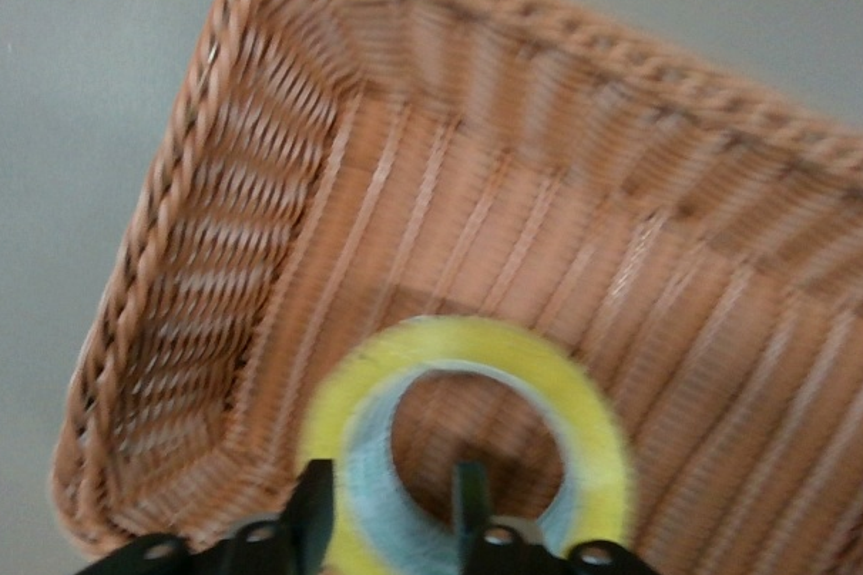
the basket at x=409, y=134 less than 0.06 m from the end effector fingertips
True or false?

false

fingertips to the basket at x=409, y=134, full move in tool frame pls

right 0.003 m, up 0.127 m, forward 0.080 m

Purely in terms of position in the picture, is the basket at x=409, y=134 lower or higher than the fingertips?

higher

